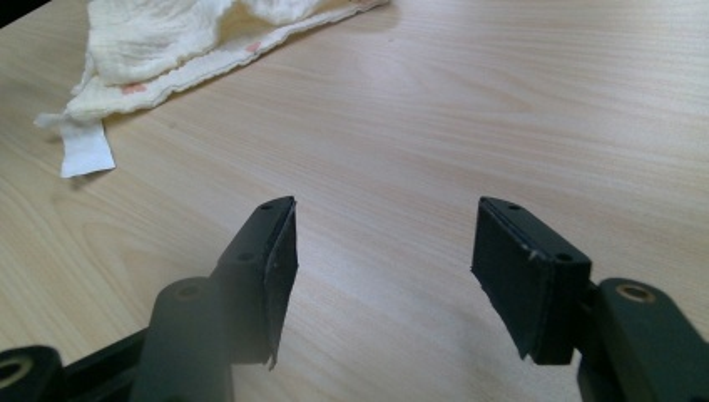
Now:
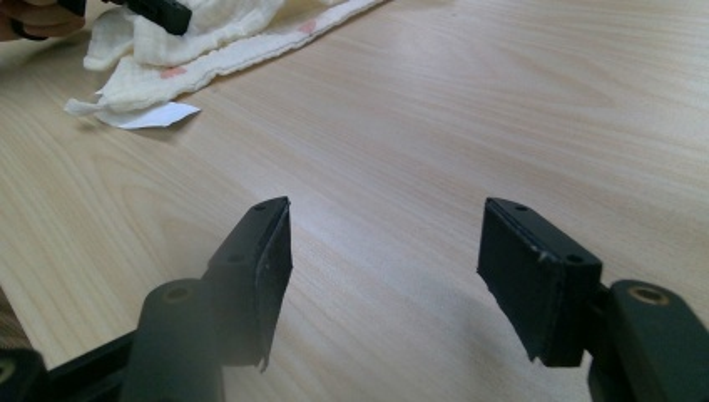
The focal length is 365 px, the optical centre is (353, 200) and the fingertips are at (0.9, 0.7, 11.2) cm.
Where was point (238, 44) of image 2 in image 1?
[193, 62]
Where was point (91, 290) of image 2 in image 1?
[53, 329]
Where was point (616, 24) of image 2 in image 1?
[533, 40]
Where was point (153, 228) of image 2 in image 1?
[114, 262]
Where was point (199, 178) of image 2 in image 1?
[158, 209]
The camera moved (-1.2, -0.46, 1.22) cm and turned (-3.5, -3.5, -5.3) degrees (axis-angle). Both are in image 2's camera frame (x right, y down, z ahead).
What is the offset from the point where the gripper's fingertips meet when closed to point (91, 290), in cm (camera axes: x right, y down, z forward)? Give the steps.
Same point in image 1: (53, 329)
Lens distortion: small
With the camera's turn undone = (53, 329) rotated by (3.5, 3.5, 5.3) degrees = (84, 274)
Shift in y = 274 - 290 = -16 px
Pixels from centre = 274 - 200 = 74 px
Depth = (focal length * move down - pixels from centre * move ahead) / shift = (365 * (-0.46) - 74 * 1.22) / (-16) = (-167.9 - 90.28) / (-16) = -258.18 / (-16) = 16.1 cm
Right of the camera = (x - centre x) * depth / focal length = (91 - 353) * 16.1 / 365 = -11.6 cm
Down from the camera = (y - centre y) * depth / focal length = (290 - 200) * 16.1 / 365 = 4.0 cm
From the fingertips = (right, down, depth) - fingertips = (-11.6, 4.0, 16.1) - (0.9, 0.7, 11.2) = (-12.5, 3.3, 4.9) cm
Is that point where the fingertips would close? no
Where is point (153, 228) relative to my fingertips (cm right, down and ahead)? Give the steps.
Same point in image 1: (114, 262)
Lens distortion: small
With the camera's turn undone = (114, 262) rotated by (3.5, 3.5, 5.3) degrees = (143, 217)
Shift in y = 217 - 228 = -11 px
Pixels from centre = 217 - 200 = 17 px
Depth = (focal length * move down - pixels from centre * move ahead) / shift = (365 * (-0.46) - 17 * 1.22) / (-11) = (-167.9 - 20.74) / (-11) = -188.64 / (-11) = 17.1 cm
Right of the camera = (x - centre x) * depth / focal length = (153 - 353) * 17.1 / 365 = -9.4 cm
Down from the camera = (y - centre y) * depth / focal length = (228 - 200) * 17.1 / 365 = 1.3 cm
From the fingertips = (right, down, depth) - fingertips = (-9.4, 1.3, 17.1) - (0.9, 0.7, 11.2) = (-10.3, 0.6, 5.9) cm
Is that point where the fingertips would close? no
